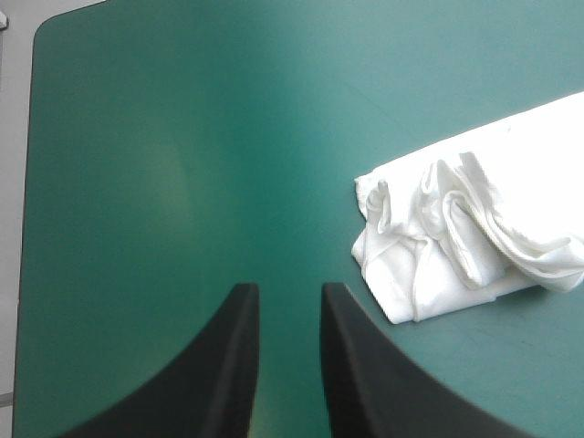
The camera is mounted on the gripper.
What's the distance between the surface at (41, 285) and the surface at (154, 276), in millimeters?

125 mm

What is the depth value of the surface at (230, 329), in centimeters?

9.1 cm

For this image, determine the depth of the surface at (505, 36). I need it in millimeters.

468 mm

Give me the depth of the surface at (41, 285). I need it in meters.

0.470 m

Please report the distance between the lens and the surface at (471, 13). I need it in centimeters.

48.6 cm

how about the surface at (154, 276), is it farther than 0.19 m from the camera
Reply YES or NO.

YES

